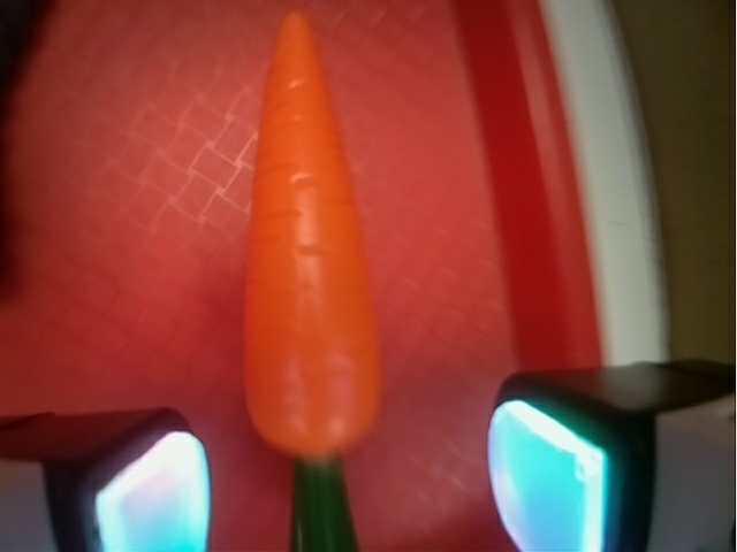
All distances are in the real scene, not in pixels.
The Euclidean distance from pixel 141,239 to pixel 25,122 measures 0.044 m.
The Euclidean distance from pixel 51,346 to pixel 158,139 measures 0.062 m.
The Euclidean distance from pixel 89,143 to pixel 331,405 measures 0.091 m.
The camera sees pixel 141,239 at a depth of 0.098 m.
